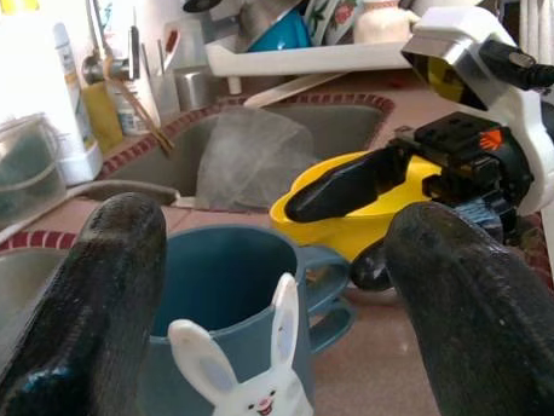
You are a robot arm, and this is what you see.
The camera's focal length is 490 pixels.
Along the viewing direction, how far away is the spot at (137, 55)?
Roughly 67.0 cm.
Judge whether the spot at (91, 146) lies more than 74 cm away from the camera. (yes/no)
No.
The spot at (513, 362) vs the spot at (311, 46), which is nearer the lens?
The spot at (513, 362).
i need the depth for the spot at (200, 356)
Roughly 17.5 cm.
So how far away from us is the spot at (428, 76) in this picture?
Roughly 26.5 cm.
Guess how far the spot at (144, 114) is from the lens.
Roughly 72.2 cm.
